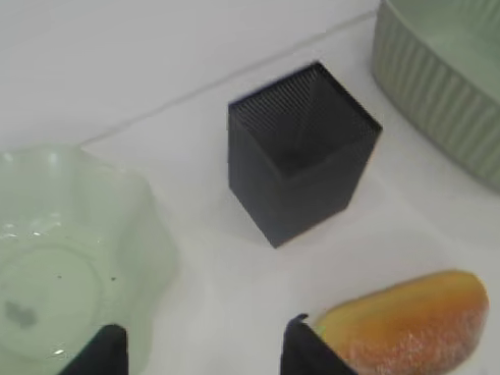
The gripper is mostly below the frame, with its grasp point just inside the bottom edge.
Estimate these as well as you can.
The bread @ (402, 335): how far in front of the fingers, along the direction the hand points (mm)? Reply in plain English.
Counting only the direction the gripper points, the bread @ (402, 335) is ahead of the jaw tips by 156 millimeters.
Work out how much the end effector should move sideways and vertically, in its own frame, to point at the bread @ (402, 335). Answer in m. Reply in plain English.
To center the bread @ (402, 335) on the tool axis, the gripper moves 0.120 meters right and 0.095 meters down.
